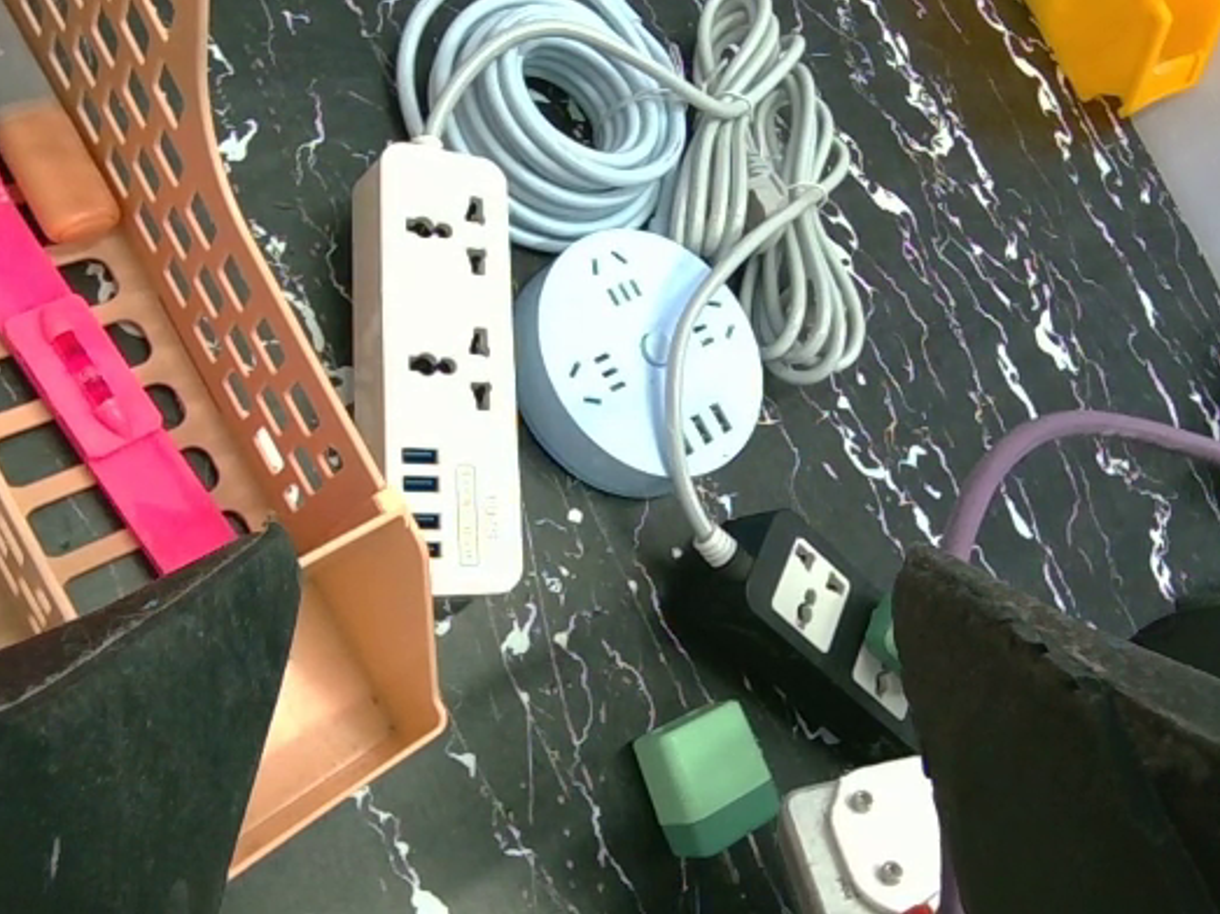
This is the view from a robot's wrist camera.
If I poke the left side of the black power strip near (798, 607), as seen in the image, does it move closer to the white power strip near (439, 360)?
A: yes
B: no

B

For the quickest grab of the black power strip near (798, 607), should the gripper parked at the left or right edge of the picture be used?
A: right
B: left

A

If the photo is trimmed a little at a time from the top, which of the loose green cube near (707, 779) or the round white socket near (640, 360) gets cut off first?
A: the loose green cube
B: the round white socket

B

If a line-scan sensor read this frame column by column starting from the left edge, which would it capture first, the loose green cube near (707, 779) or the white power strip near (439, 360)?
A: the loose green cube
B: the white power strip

B

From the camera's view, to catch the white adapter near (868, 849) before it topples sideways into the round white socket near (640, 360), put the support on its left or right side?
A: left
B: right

A

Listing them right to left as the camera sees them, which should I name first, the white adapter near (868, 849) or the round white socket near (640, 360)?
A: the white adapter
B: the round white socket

A

